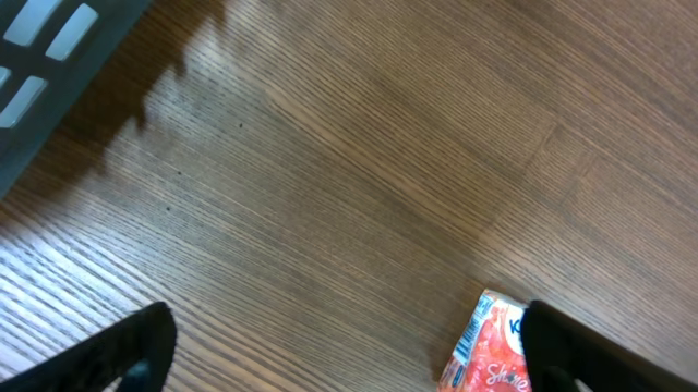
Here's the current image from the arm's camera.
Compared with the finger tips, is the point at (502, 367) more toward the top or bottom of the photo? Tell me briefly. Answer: The point at (502, 367) is nearer the bottom of the photo than the finger tips.
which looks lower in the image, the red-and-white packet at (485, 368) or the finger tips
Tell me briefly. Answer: In the image, the red-and-white packet at (485, 368) appears lower than the finger tips.
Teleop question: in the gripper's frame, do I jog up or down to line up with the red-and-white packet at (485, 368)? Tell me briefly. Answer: Move the gripper down.
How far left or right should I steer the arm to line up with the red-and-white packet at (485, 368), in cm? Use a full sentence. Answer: The side offset from the fingertips to the red-and-white packet at (485, 368) works out to 8.0 centimetres right.
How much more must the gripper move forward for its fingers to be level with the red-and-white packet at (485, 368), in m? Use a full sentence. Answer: Along the tool axis, the red-and-white packet at (485, 368) sits beyond the tool tip by 0.070 metres.
